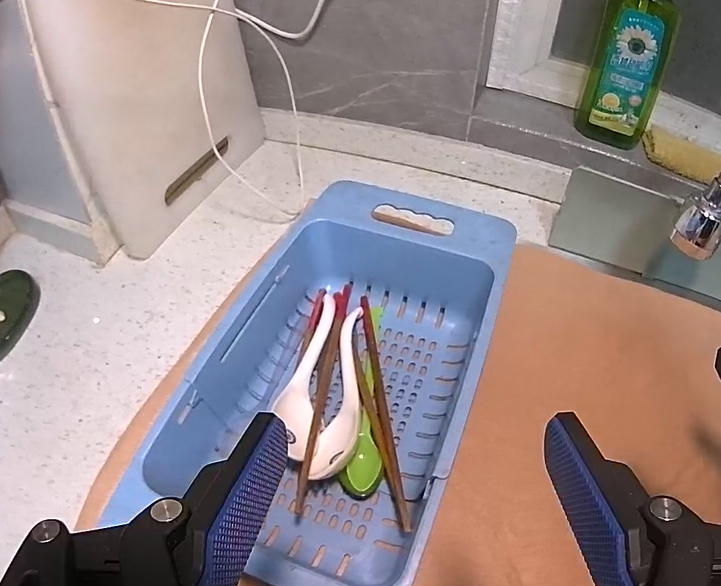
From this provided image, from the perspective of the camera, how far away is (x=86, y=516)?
0.281 meters

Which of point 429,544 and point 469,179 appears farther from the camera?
point 469,179

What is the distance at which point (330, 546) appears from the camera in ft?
0.909

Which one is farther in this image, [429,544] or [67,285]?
[67,285]

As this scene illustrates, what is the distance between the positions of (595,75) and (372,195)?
31.1cm

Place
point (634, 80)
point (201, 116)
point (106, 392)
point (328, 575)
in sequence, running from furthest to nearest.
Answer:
point (201, 116) → point (634, 80) → point (106, 392) → point (328, 575)

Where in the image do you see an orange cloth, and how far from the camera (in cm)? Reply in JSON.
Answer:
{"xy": [609, 386], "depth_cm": 32.7}

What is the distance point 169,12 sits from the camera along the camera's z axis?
15.79 inches

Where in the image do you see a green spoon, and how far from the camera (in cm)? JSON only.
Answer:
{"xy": [364, 463], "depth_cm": 30.7}

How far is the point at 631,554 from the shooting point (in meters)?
0.058

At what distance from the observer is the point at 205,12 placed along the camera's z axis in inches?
17.74

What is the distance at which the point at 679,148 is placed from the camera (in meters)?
0.458

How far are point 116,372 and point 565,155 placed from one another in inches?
21.92

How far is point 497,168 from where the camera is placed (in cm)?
54.0

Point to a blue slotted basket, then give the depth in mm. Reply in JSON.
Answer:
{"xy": [462, 261], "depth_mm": 363}

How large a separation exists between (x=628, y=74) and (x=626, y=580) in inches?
21.00

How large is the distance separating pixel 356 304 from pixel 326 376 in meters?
0.098

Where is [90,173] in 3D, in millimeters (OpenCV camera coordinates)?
(-276, -119, 387)

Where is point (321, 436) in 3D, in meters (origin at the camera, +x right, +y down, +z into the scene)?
(-0.030, 0.104, 0.319)

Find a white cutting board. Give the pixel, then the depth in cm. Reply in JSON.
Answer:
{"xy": [132, 70], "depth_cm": 38.9}

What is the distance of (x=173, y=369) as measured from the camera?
376 millimetres
